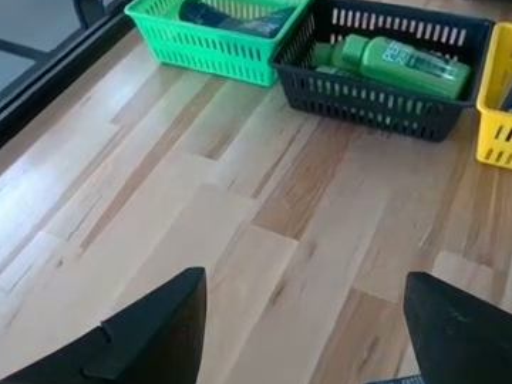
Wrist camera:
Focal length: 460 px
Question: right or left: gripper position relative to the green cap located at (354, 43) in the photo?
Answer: left

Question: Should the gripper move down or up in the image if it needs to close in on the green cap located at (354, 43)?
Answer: up

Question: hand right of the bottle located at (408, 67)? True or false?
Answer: false

